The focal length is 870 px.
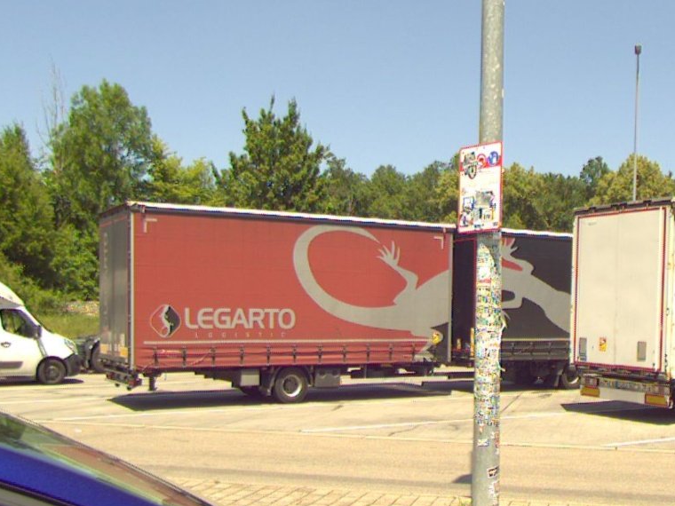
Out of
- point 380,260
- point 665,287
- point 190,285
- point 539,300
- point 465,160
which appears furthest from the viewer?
point 539,300

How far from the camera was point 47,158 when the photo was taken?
48.7m

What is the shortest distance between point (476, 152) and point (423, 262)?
14.2 meters

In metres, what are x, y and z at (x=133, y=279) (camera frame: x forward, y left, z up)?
(17.57, 4.03, -0.52)

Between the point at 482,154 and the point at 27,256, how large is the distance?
34994mm

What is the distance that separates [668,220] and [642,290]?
1.30m

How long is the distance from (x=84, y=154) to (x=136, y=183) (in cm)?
341

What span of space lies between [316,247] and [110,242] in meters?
4.37

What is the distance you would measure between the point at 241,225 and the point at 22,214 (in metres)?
22.3

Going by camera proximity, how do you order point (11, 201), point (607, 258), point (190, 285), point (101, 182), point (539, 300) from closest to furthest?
point (607, 258), point (190, 285), point (539, 300), point (11, 201), point (101, 182)

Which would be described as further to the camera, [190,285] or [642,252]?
[190,285]

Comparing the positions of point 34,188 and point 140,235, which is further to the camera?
point 34,188

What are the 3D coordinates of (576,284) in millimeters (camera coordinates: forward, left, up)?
(17547, -4856, -616)

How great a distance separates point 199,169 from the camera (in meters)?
46.9

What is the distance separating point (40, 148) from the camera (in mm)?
46908

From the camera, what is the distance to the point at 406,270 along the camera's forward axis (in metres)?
20.5

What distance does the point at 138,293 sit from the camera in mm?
17560

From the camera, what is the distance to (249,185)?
146ft

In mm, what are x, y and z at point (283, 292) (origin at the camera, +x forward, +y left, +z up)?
(19027, 1157, -844)

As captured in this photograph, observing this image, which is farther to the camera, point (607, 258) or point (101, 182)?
point (101, 182)

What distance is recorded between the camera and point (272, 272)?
747 inches

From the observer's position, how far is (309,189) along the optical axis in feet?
147

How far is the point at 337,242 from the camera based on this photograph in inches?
777
